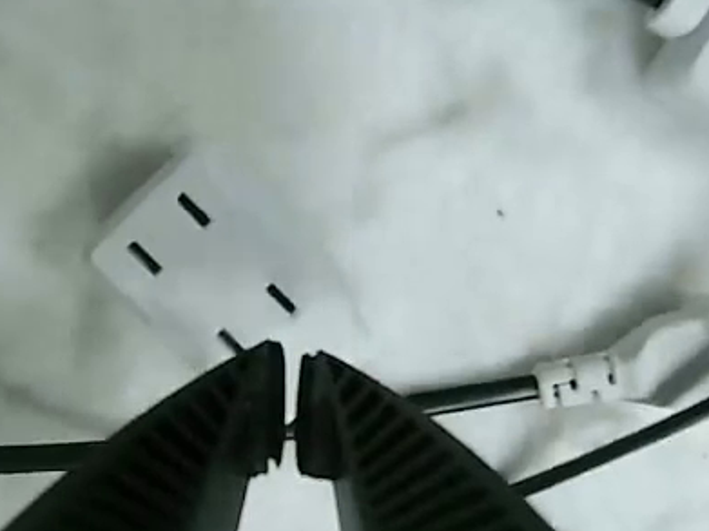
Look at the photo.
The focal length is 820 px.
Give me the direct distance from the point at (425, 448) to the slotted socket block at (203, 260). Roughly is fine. 5 centimetres
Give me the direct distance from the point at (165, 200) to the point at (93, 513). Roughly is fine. 6 centimetres
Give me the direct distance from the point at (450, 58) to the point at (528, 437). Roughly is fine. 8 centimetres
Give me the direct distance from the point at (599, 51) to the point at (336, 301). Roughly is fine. 7 centimetres
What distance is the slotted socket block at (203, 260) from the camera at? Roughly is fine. 14 centimetres
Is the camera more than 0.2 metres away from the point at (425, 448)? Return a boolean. False
